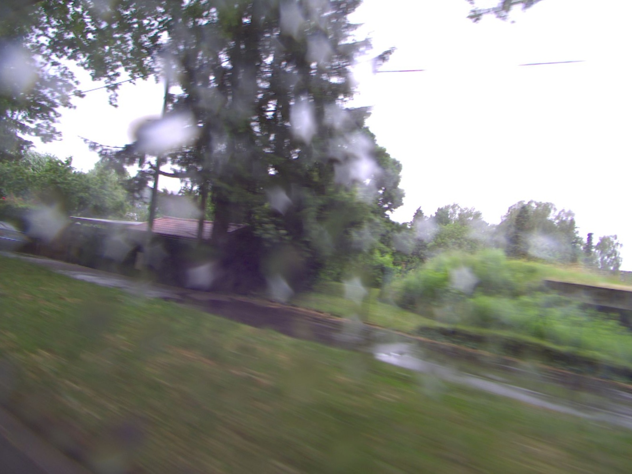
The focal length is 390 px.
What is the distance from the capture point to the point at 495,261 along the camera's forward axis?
15.6 m

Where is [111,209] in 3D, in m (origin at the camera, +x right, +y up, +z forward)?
(-13.93, 1.83, 26.85)

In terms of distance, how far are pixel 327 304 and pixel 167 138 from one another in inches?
383

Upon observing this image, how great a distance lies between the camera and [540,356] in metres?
8.78

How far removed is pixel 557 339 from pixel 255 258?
30.3 ft

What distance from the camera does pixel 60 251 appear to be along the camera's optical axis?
19.6m

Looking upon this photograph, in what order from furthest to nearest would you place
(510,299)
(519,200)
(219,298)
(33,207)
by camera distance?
(519,200) > (33,207) > (510,299) > (219,298)

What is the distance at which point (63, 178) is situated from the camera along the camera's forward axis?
1153 inches

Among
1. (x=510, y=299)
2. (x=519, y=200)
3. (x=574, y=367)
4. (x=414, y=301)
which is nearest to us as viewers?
(x=574, y=367)

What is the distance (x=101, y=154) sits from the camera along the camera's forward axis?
605 inches

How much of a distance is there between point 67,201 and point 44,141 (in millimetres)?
17561

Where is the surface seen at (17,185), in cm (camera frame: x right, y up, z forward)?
(-1861, 307, 2458)

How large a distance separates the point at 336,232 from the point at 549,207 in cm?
6031

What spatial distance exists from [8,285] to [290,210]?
7.34 metres

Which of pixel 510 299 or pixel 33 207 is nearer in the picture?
pixel 510 299

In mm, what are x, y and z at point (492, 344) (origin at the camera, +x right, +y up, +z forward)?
(4336, -2535, 9443)

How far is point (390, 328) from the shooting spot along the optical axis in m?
10.4

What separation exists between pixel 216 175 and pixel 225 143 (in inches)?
49.7

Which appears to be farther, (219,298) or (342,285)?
(342,285)

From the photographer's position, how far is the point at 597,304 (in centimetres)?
1230

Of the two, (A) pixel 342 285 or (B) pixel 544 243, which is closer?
(A) pixel 342 285

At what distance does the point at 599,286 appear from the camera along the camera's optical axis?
12700 millimetres

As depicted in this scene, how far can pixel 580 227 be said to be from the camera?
231 ft
